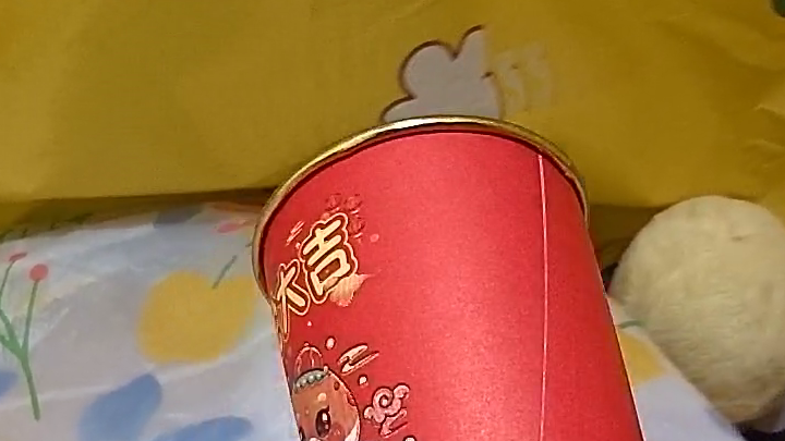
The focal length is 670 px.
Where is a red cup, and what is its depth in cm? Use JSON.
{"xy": [471, 437], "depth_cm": 8.9}
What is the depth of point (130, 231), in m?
0.32
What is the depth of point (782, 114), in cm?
47.3
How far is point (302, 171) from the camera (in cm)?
11.4
